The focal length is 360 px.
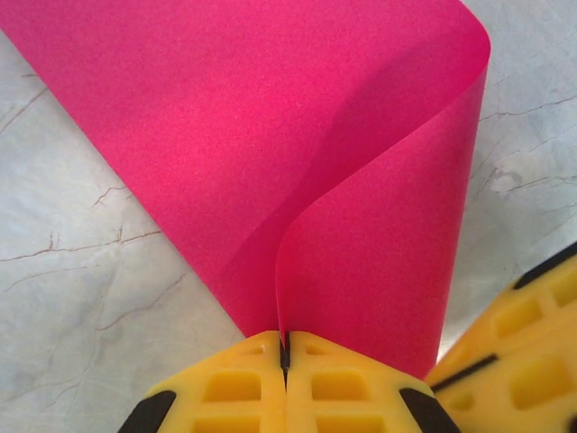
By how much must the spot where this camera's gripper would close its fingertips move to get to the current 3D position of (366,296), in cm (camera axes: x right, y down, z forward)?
(2.2, -1.4, 0.3)

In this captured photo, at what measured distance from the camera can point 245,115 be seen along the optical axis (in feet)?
0.283

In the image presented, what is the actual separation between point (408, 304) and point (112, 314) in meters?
0.078

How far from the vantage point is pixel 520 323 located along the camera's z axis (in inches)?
2.96

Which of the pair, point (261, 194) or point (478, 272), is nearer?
point (261, 194)

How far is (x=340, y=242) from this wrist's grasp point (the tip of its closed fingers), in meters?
0.032

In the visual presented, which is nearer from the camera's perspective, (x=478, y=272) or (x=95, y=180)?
(x=95, y=180)

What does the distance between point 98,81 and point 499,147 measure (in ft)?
0.371

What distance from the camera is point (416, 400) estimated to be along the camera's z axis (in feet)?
0.196

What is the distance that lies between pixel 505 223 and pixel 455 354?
0.177 ft

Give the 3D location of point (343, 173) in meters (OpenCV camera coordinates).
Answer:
(0.016, -0.012, 0.093)

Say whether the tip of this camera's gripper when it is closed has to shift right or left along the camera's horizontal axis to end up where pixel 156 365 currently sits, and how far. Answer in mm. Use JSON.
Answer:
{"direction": "left", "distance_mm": 32}

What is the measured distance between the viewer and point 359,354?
0.076m

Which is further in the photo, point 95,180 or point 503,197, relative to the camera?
point 503,197

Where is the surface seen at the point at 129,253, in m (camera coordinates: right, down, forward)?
(-0.037, 0.009, 0.084)

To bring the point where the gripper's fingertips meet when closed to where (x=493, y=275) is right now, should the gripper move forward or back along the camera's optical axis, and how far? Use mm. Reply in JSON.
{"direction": "forward", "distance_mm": 18}

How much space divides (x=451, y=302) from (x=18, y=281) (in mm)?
115

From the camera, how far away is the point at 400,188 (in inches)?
3.78

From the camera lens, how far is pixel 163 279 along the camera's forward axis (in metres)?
0.087

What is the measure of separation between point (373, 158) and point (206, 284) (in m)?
0.055

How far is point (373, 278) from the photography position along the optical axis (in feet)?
0.316

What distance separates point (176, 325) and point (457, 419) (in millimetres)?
64

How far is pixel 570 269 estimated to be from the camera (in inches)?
2.87

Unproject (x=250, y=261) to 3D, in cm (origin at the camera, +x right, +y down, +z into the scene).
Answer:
(-0.8, 1.1, 8.9)

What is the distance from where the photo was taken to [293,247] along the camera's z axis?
0.299ft
